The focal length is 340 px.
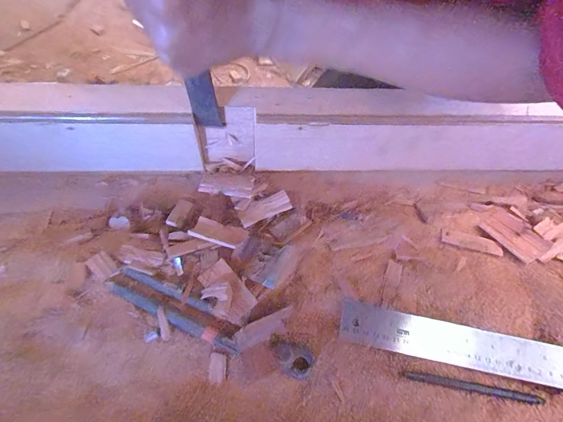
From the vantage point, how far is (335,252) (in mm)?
399

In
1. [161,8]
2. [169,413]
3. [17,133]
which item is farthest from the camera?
[17,133]

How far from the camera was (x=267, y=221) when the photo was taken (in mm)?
408

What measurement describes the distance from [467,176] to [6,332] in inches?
22.79

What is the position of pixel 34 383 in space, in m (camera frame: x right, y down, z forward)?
(-0.227, 0.159, 0.316)

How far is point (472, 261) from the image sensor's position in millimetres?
397

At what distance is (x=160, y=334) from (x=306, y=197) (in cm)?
23.1

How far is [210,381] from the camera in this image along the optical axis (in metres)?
0.324

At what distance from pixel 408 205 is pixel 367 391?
0.240m

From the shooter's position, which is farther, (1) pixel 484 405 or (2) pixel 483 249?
(2) pixel 483 249

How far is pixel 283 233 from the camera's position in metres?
0.395

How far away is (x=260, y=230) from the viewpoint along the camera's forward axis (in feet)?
1.301

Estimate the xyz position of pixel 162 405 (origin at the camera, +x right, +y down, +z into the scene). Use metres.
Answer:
(-0.108, 0.176, 0.311)

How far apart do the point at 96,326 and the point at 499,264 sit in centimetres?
44.3

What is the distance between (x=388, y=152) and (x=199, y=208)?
0.245m

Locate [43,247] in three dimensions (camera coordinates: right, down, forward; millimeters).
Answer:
(-268, 41, 386)

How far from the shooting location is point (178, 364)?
0.331 meters

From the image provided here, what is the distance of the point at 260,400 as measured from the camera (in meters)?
0.314

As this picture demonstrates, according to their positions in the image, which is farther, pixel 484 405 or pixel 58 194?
pixel 58 194

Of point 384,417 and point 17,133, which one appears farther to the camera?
point 17,133

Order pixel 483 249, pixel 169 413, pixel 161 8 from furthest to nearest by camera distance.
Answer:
pixel 483 249 > pixel 169 413 > pixel 161 8

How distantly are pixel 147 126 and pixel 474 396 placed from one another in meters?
0.418

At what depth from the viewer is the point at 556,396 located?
12.98 inches
